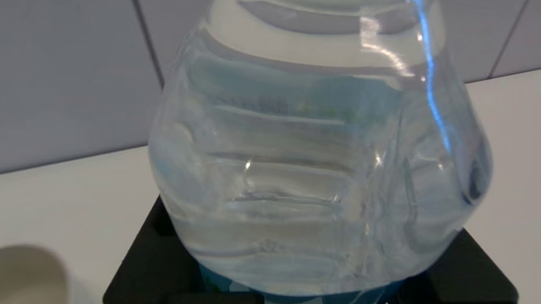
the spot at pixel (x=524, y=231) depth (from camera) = 29.9 cm
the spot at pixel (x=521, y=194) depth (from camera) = 32.7 cm
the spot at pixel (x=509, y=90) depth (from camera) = 43.8 cm
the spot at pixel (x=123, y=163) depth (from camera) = 38.5 cm
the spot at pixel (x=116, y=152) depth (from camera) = 39.8 cm
